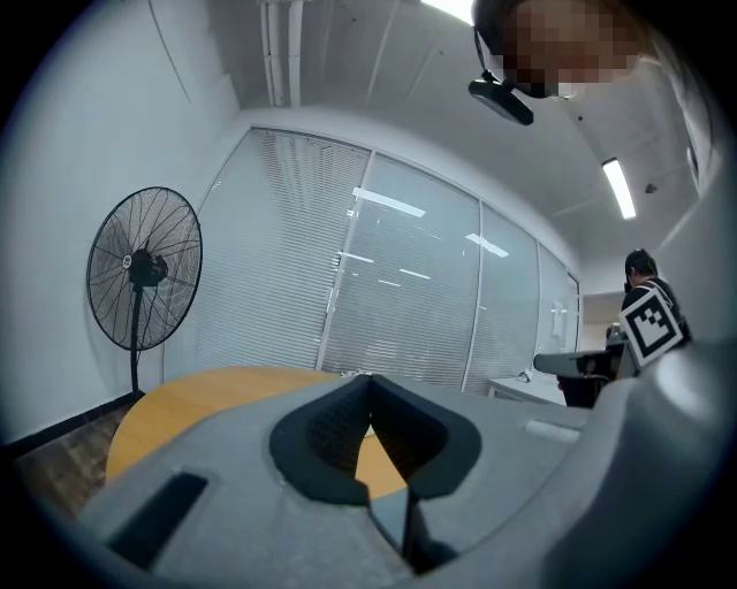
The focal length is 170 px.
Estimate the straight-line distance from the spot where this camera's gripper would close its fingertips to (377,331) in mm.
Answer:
966

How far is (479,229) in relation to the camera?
1.370 m

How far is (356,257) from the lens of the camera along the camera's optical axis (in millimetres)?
1070

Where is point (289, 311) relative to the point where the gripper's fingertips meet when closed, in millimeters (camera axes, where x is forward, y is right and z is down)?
(833, -457, 66)

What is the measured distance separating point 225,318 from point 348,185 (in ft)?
3.835

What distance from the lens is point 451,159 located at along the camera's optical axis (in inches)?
55.87

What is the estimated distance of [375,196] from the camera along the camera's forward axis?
1151mm

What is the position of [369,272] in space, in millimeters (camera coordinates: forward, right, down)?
(1081, 6, -115)

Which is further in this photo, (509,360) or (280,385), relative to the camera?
(509,360)

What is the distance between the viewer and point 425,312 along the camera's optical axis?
3.764 ft

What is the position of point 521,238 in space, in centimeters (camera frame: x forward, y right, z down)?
(155.0, 172.9, -58.7)

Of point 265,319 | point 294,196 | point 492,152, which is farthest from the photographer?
point 492,152

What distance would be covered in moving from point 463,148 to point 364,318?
2125 mm

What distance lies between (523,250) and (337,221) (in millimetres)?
1978

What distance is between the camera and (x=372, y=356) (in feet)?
3.382

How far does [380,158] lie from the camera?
1205mm

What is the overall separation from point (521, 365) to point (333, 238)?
6.963 ft

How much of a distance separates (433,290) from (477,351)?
65.1 centimetres

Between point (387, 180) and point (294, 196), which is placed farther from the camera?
point (387, 180)

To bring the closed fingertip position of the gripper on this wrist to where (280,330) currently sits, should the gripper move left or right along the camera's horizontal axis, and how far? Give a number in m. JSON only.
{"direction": "left", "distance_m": 0.508}

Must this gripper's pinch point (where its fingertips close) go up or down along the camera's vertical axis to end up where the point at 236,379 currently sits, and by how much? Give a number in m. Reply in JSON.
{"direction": "down", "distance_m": 0.281}

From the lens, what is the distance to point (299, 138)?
1.061m

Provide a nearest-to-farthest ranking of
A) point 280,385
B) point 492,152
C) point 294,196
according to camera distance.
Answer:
point 280,385, point 294,196, point 492,152

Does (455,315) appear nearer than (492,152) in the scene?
Yes

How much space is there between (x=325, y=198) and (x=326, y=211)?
99 mm

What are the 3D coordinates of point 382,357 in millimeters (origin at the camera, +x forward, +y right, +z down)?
(1045, 92, 419)

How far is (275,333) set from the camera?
0.910 metres
